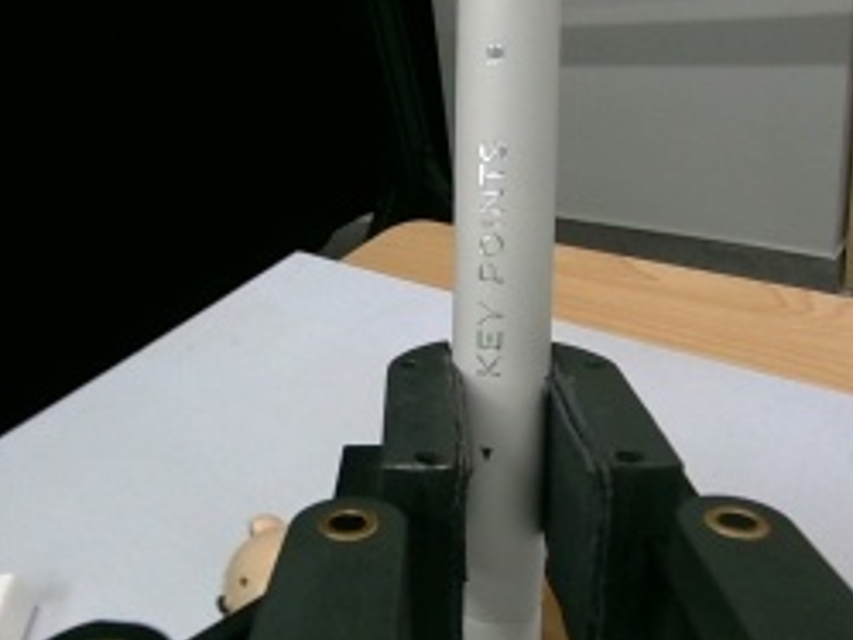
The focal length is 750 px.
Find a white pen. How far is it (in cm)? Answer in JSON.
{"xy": [501, 292], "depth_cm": 9.1}
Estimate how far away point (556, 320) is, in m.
0.368
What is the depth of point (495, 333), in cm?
9.2
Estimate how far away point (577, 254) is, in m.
0.454
